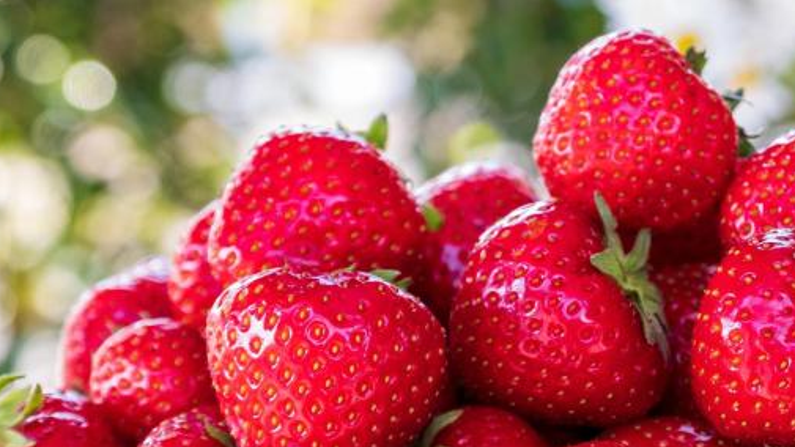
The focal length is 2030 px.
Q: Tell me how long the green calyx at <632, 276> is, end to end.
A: About 2.9 centimetres.
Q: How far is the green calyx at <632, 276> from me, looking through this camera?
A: About 32.5 centimetres.
